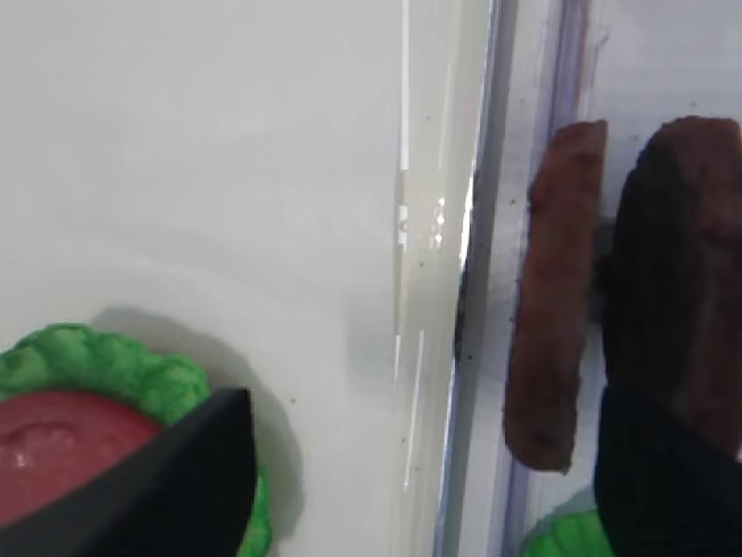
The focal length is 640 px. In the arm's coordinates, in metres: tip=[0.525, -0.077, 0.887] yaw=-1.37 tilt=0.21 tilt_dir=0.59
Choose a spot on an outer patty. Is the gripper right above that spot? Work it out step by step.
Outer patty: at (548, 343)
Where the gripper would land: (446, 314)
Gap right in the image ≈ 0.024 m
Gap up in the image ≈ 0.016 m (measured in the arm's xy plane; from this camera angle, the point appears below the landing spot)
Image right, in the arm's axes = (cos(yaw), sin(yaw)) = (cos(-1.37), sin(-1.37)) = (0.199, -0.980)
Image up, in the arm's axes = (-sin(yaw), cos(yaw)) = (0.980, 0.199)
Move = gap right * image right + gap up * image up = 0.024 * (0.199, -0.980) + 0.016 * (0.980, 0.199) = (0.020, -0.020) m
Target = tip + move = (0.525, -0.077) + (0.020, -0.020) = (0.545, -0.097) m
Distance to move = sqrt(0.020^2 + (-0.020)^2) = 0.028 m
Lined up (within 0.02 m)? 0.028 >= 0.02, so no
